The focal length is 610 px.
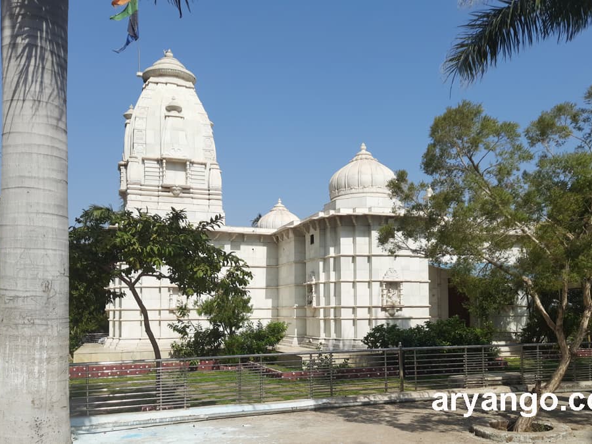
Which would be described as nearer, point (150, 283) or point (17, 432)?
point (17, 432)

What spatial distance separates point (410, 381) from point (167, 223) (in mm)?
6952

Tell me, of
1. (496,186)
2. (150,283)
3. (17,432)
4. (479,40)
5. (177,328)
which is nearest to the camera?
(17,432)

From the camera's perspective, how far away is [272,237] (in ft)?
97.1

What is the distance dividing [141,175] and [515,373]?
761 inches

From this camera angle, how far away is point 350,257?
24367 millimetres

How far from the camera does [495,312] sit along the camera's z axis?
81.0 feet

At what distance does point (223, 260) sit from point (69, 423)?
22.7 ft

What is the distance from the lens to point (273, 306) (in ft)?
95.7

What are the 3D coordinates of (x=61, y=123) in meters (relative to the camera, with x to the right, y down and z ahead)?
(-2.26, -0.95, 5.84)

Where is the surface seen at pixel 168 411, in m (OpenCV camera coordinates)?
(-2.17, 3.23, 10.35)

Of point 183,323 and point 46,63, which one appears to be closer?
point 46,63

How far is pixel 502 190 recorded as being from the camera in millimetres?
8877

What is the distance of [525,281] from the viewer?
939 centimetres

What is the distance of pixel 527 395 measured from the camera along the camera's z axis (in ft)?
39.1

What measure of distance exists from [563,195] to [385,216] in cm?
1589

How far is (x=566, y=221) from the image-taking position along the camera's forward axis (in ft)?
28.0

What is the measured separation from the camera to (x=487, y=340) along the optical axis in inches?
751

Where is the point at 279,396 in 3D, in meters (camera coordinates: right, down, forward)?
(-0.35, 3.64, 12.62)

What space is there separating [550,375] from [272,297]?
16.9m

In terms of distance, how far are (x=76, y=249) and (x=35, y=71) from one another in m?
7.12

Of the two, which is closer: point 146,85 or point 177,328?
point 177,328

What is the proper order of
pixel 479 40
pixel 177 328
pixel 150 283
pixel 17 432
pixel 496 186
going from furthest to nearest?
pixel 150 283
pixel 177 328
pixel 479 40
pixel 496 186
pixel 17 432
